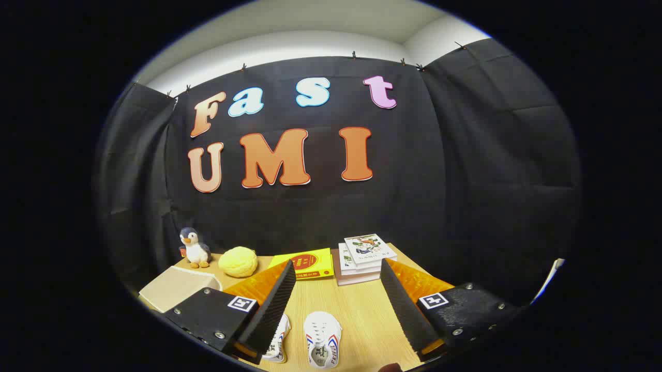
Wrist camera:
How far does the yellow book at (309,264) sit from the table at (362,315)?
29.1 centimetres
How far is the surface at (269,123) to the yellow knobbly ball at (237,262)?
80.4 centimetres
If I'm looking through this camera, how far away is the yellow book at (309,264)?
56.0 centimetres
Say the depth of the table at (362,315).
33.5 centimetres
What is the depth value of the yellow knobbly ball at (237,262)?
51.7 centimetres
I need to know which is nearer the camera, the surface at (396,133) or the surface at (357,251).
the surface at (357,251)
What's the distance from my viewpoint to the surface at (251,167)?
82.2 centimetres
